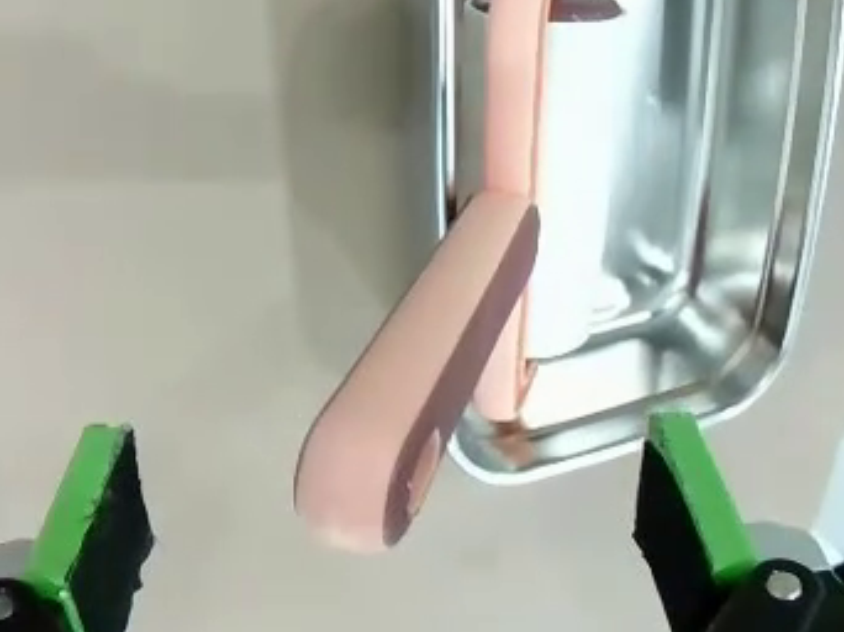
Prompt: need width of the handle @ column 376, row 440
I need it in m. Digits only.
Response: 0.021

Prompt: What is the depth value of the handle @ column 376, row 440? I need it in m. Digits only.
Response: 0.139

